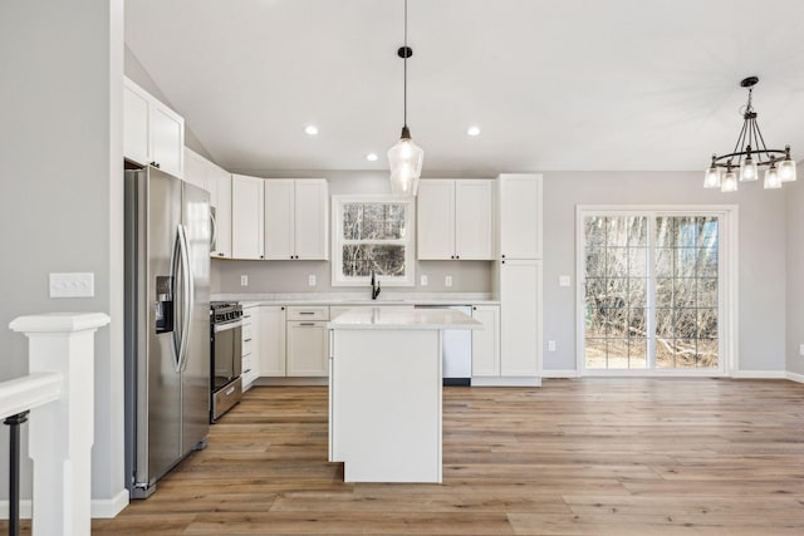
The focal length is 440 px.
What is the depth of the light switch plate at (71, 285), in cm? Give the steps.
Edge pixels: (48, 285), (94, 285)
Physical size ≈ 21.9 cm
Size in the image = 94 - 48 = 46 px
Distance from the camera = focal length × physical size / size in the image = 440 × 21.9 / 46 = 209.5 cm
